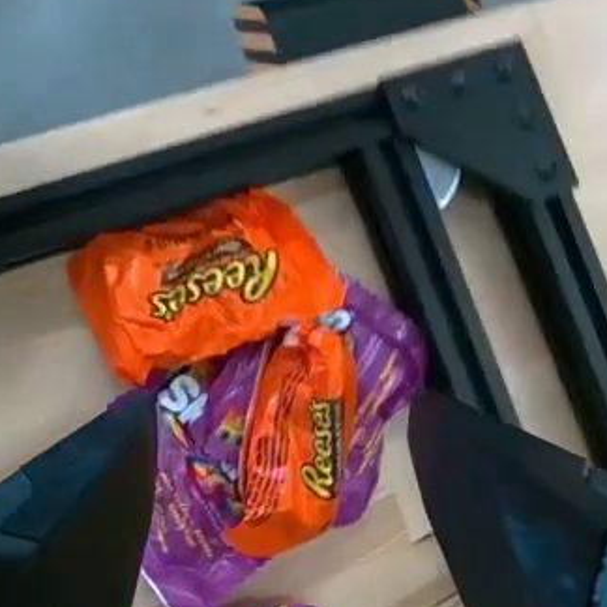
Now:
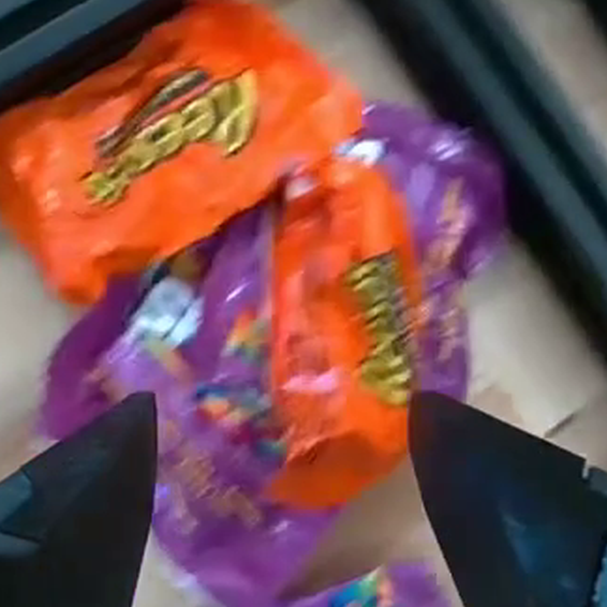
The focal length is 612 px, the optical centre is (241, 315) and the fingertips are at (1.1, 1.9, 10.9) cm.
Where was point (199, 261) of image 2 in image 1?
[209, 367]
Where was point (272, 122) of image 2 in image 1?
[283, 288]
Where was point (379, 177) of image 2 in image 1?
[344, 343]
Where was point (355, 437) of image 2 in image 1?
[289, 514]
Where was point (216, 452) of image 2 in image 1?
[193, 503]
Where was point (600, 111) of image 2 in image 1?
[500, 322]
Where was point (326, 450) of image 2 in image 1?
[268, 519]
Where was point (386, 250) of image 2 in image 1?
[337, 396]
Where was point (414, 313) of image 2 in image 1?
[346, 440]
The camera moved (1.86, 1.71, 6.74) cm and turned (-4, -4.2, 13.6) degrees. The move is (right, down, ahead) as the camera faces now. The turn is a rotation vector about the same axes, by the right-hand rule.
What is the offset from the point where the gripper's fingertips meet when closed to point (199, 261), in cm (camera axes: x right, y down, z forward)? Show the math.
Match in image 1: (209, 367)
Lens distortion: small
Corrected for the turn = (209, 367) rotated by (4, 4.2, -13.6) degrees = (262, 325)
Shift in y = 325 - 261 = 64 px
Pixels from centre = 325 - 315 = 10 px
Depth = (focal length * move down - pixels from centre * move ahead) / shift = (612 * 1.71 - 10 * 6.74) / 64 = (1046.52 - 67.4) / 64 = 979.12 / 64 = 15.3 cm
Right of the camera = (x - centre x) * depth / focal length = (199 - 241) * 15.3 / 612 = -1.1 cm
Down from the camera = (y - centre y) * depth / focal length = (261 - 315) * 15.3 / 612 = -1.4 cm
From the fingertips = (right, down, depth) - fingertips = (-1.1, -1.4, 15.3) - (1.1, 1.9, 10.9) = (-2.2, -3.3, 4.4) cm
Would the fingertips close on that exact spot? no
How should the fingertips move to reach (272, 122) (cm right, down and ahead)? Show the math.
Match in image 1: (283, 288)
Lens distortion: small
Corrected for the turn = (283, 288) rotated by (4, 4.2, -13.6) degrees = (316, 230)
Shift in y = 230 - 122 = 108 px
Pixels from centre = 230 - 315 = -85 px
Depth = (focal length * move down - pixels from centre * move ahead) / shift = (612 * 1.71 - (-85) * 6.74) / 108 = (1046.52 - (-572.9)) / 108 = 1619.42 / 108 = 15.0 cm
Right of the camera = (x - centre x) * depth / focal length = (272 - 241) * 15.0 / 612 = 0.8 cm
Down from the camera = (y - centre y) * depth / focal length = (122 - 315) * 15.0 / 612 = -4.7 cm
From the fingertips = (right, down, depth) - fingertips = (0.8, -4.7, 15.0) - (1.1, 1.9, 10.9) = (-0.3, -6.6, 4.1) cm
Would the fingertips close on that exact spot? no
